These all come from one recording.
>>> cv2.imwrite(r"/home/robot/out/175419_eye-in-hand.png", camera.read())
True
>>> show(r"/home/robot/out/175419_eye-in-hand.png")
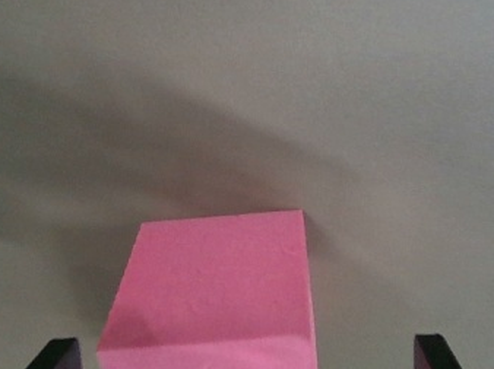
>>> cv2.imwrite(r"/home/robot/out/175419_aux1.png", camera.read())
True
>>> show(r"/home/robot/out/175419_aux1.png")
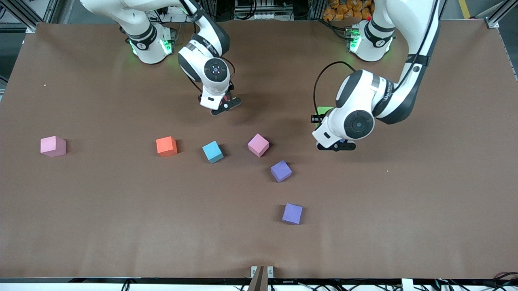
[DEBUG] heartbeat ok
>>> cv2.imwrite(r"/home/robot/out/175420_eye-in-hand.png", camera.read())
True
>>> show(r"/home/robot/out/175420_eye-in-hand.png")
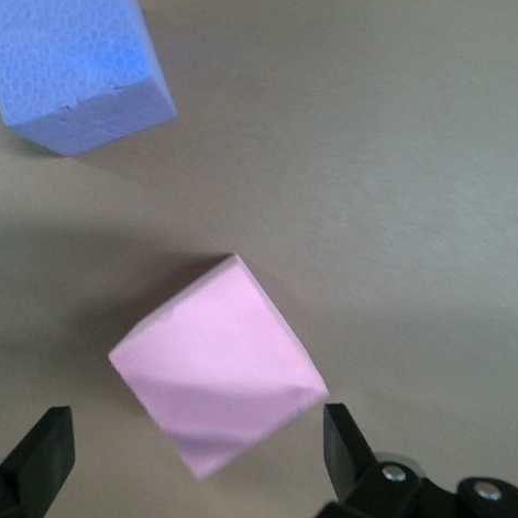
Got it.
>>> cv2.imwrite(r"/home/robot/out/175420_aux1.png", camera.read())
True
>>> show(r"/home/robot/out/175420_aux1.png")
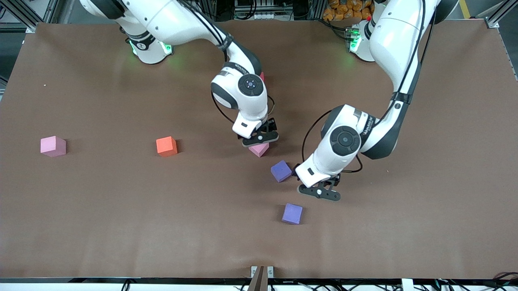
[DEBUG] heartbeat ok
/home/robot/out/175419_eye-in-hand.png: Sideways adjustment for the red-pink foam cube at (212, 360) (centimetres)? 0.9 centimetres left, roughly.
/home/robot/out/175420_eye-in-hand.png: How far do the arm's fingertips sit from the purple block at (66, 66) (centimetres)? Approximately 13.6 centimetres.
